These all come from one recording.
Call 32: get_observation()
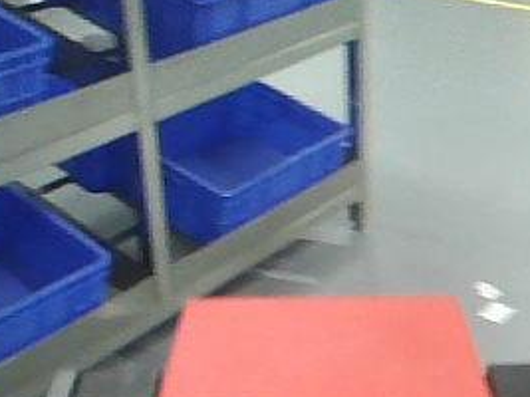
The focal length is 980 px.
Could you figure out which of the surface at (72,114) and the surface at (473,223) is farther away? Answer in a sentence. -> The surface at (473,223), it's more distant.
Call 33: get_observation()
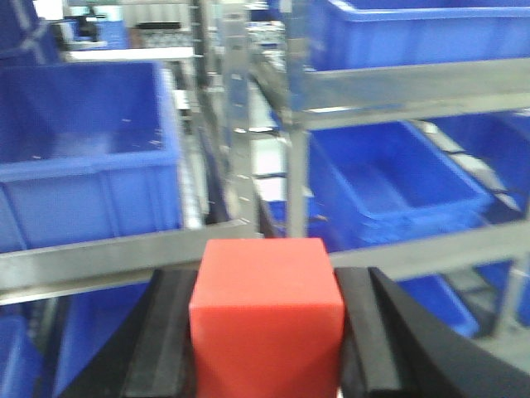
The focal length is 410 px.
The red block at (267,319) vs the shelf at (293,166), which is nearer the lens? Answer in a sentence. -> The red block is closest.
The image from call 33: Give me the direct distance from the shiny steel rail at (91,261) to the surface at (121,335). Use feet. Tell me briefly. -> roughly 2.1 feet
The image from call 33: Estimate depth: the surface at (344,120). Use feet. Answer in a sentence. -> It's 2.6 feet away.
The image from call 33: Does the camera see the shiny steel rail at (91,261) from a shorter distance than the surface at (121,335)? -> no
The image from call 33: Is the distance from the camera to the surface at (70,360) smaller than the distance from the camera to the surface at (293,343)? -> no
